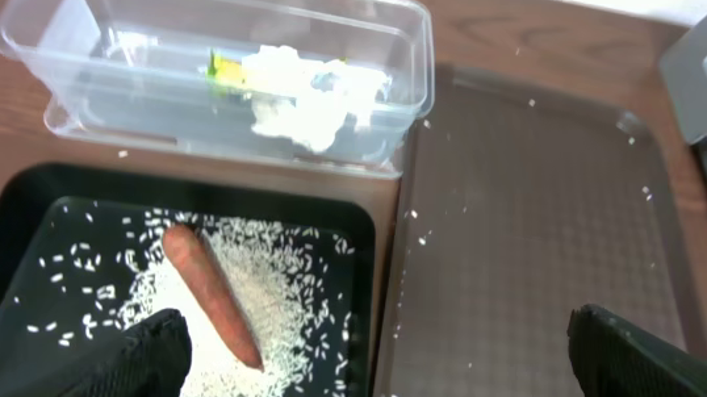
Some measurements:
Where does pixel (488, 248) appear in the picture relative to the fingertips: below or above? above
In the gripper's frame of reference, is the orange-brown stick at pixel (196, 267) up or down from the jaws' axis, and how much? down by 12.2 centimetres
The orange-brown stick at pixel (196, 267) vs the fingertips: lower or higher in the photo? higher
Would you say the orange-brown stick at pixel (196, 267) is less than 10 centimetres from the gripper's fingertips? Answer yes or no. no
